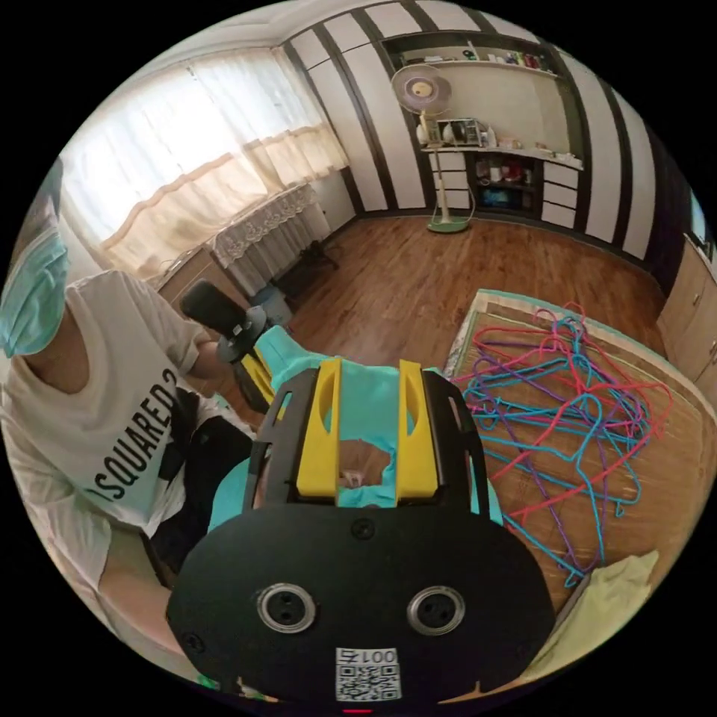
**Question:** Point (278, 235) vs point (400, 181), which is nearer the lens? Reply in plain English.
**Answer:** That's point (278, 235).

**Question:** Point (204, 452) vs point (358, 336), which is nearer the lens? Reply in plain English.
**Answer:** That's point (204, 452).

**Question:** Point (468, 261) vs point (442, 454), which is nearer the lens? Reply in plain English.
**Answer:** That's point (442, 454).

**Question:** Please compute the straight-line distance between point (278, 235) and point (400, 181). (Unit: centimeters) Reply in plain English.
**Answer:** That's roughly 172 cm.

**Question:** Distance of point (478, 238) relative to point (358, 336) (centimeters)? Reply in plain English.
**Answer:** 151 cm or so.

